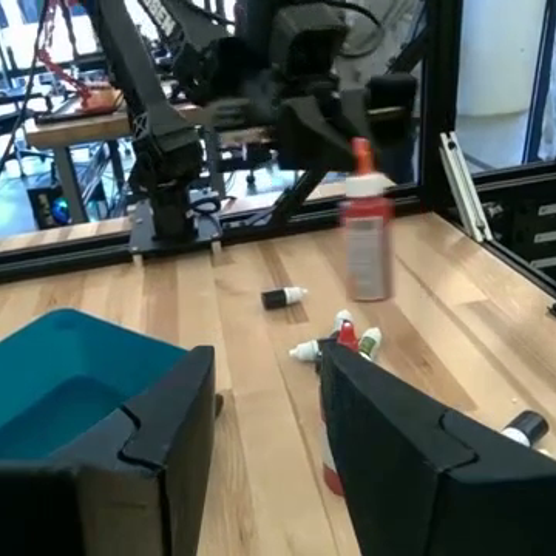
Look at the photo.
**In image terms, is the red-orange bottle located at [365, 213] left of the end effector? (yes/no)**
No.

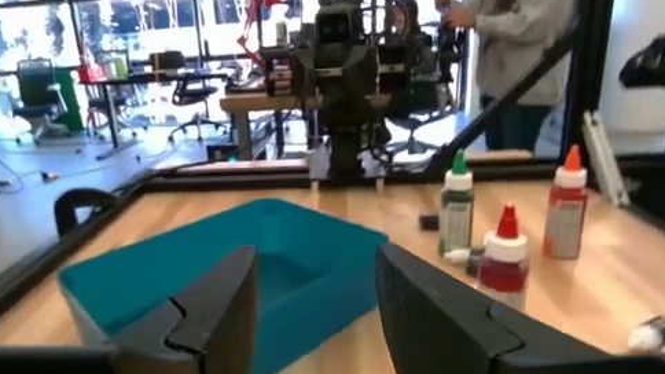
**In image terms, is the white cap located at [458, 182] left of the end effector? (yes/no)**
No.

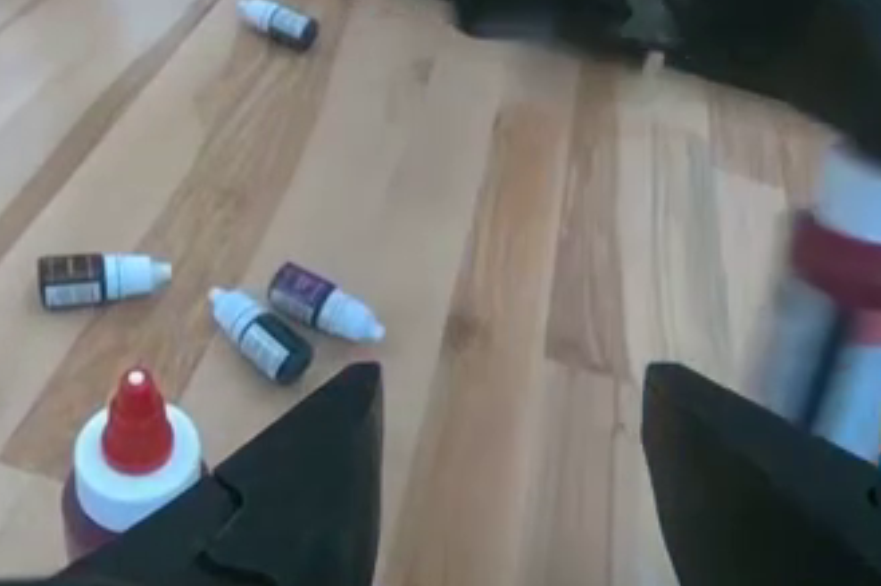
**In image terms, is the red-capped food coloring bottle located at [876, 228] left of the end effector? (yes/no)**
No.

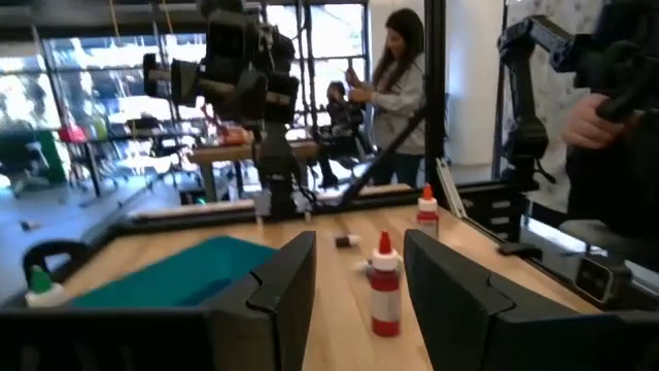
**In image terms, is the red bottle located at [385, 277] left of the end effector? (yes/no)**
No.

